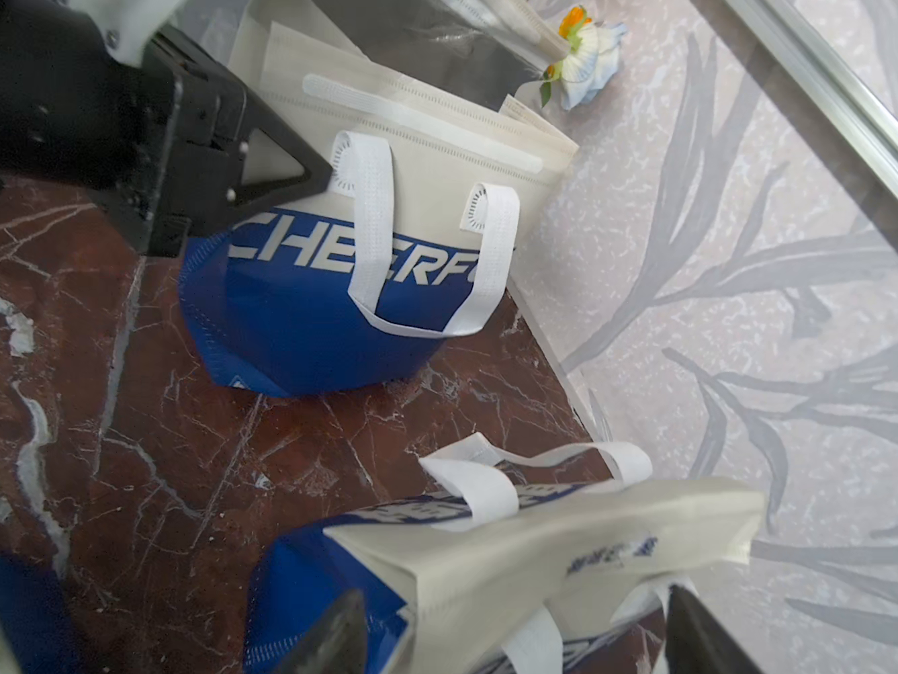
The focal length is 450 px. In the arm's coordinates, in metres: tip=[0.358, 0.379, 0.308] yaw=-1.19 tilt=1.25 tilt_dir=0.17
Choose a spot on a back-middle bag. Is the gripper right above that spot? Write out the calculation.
Back-middle bag: pixel (581, 556)
Where the gripper would land: (433, 643)
Gap right in the image ≈ 0.058 m
Gap up in the image ≈ 0.033 m
Image right, in the arm's axes = (cos(yaw), sin(yaw)) = (cos(-1.19), sin(-1.19)) = (0.372, -0.928)
Image up, in the arm's axes = (-sin(yaw), cos(yaw)) = (0.928, 0.372)
Move = gap right × image right + gap up × image up = 0.058 × (0.372, -0.928) + 0.033 × (0.928, 0.372) = (0.052, -0.042) m
Target = tip + move = (0.358, 0.379) + (0.052, -0.042) = (0.410, 0.337) m
Length of the move = √(0.052² + (-0.042)²) = 0.067 m
Lined up (within 0.02 m)? 0.067 ≥ 0.02, so no
